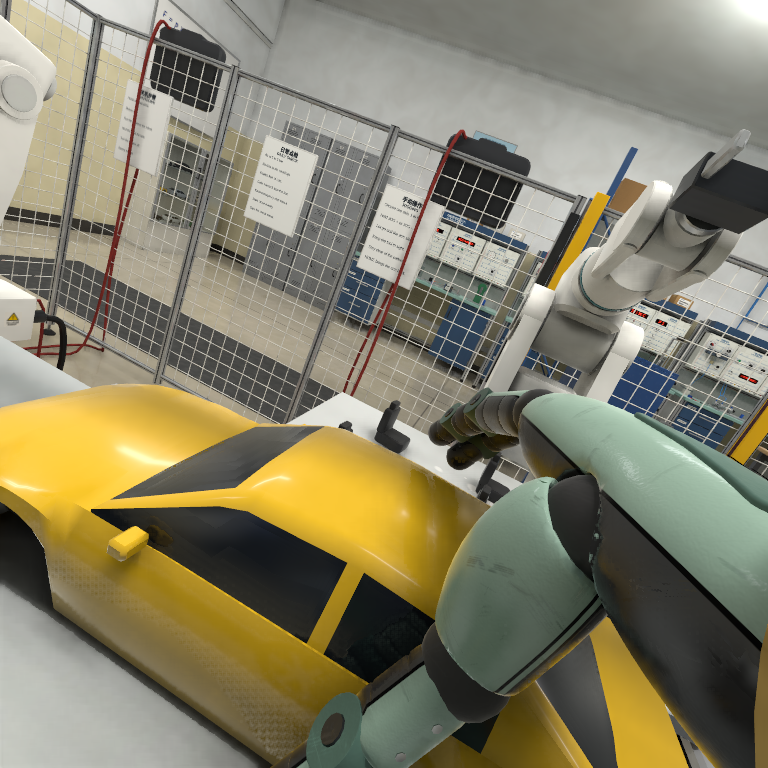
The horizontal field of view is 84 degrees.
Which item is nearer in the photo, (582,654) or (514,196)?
(582,654)

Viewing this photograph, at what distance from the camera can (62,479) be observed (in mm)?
132

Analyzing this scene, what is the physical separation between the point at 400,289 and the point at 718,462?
5355 millimetres

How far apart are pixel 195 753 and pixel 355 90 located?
6.023m

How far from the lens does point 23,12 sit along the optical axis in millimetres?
2985

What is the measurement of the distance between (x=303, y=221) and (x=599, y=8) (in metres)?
3.257

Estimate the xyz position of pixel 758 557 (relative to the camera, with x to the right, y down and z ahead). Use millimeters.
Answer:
(42, 20, 48)

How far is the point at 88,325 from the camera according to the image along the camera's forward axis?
7.525 ft

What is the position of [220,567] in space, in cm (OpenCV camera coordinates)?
(-4.5, 5.0, 11.6)

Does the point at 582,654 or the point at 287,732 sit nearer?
the point at 287,732

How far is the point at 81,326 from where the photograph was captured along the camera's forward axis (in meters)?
2.250

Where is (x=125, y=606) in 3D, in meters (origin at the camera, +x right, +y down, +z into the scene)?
(-0.072, 0.062, 0.119)

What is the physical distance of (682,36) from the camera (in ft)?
10.248

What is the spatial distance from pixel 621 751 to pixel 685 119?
5.607 metres

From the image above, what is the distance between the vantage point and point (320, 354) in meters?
3.469

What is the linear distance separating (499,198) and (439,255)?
348.6cm

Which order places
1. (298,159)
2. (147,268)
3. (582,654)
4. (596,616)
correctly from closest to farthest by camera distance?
(596,616)
(582,654)
(298,159)
(147,268)

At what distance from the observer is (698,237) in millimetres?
366

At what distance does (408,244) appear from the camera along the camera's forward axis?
148.9 centimetres

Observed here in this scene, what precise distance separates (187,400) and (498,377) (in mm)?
534

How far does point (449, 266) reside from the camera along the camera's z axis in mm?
4874

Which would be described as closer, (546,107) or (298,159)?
(298,159)

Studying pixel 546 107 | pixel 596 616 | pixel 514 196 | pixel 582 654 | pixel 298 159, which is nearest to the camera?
pixel 596 616
